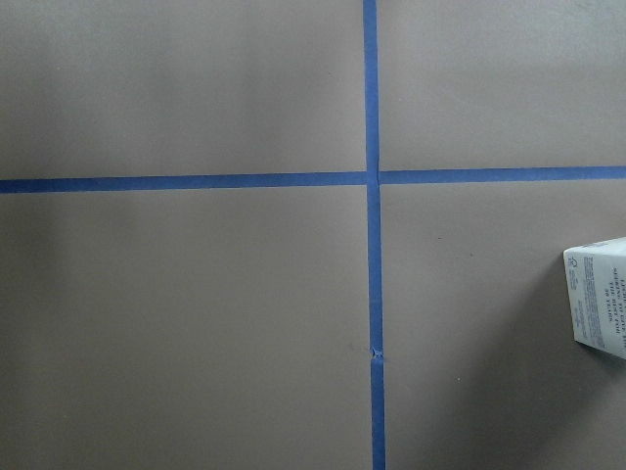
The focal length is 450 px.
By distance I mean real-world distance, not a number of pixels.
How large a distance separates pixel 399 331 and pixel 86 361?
0.24m

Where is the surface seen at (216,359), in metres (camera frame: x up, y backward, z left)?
(-0.092, -0.343, 0.073)

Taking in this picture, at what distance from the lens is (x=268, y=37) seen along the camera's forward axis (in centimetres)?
33.6

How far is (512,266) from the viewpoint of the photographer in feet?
1.13

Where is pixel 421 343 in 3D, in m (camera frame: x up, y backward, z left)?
(-0.080, -0.346, -0.082)

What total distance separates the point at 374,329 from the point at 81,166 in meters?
0.25

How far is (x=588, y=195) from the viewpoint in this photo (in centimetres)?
34.3

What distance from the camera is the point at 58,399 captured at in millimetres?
342

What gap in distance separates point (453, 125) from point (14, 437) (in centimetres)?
40.7

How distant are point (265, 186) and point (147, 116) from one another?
4.00 inches

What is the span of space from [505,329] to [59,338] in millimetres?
337

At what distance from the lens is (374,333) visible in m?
0.34

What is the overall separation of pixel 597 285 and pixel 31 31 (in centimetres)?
44.3

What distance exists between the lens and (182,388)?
34.4 centimetres

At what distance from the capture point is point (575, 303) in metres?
0.34

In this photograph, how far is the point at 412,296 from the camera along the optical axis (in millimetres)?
344

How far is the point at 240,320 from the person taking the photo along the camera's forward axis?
0.34 metres

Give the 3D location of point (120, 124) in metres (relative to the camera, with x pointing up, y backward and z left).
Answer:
(0.084, -0.337, 0.143)
